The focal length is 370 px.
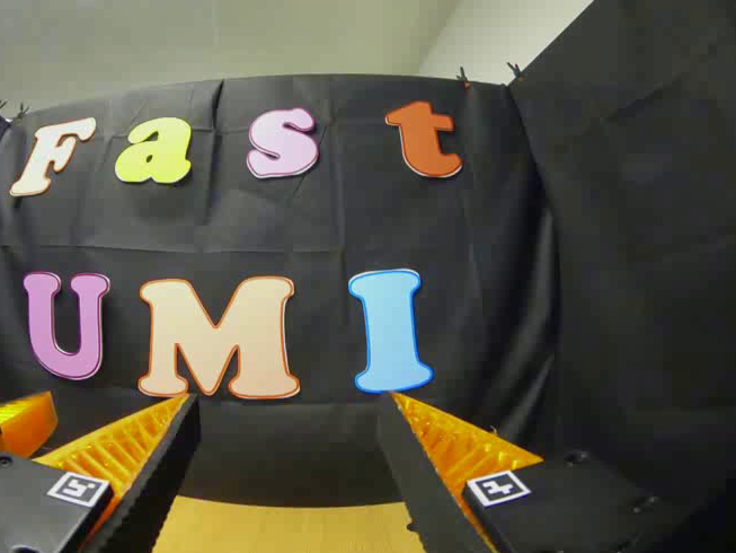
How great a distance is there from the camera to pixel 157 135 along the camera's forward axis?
867 mm

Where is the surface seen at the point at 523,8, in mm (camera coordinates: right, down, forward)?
(744, -1188, 1002)

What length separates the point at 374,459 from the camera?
72.8 cm

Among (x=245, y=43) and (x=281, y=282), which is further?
(x=245, y=43)

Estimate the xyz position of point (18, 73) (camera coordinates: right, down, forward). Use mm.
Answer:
(-2690, -1827, 1396)

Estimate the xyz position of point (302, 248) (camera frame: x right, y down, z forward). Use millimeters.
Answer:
(-155, -74, 853)

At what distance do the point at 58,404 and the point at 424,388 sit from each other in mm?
916

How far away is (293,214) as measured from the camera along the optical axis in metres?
0.872

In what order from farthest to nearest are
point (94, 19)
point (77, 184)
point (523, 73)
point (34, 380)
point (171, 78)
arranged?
point (171, 78)
point (94, 19)
point (523, 73)
point (77, 184)
point (34, 380)

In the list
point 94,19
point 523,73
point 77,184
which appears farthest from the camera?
point 94,19

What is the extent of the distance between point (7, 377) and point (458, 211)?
136.0cm

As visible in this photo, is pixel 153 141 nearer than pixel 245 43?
Yes

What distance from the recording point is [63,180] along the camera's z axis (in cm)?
76.4

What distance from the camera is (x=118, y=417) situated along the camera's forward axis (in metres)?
0.657

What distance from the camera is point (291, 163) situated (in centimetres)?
89.9

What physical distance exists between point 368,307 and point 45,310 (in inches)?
33.01

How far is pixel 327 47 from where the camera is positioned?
2.015m

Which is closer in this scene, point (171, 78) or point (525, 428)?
point (525, 428)

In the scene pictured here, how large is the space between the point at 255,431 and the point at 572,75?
1.275 meters

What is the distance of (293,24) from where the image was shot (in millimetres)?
1754

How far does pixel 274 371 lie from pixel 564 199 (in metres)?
0.853

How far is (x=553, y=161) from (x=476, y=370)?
0.639m

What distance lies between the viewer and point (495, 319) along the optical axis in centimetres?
82.2
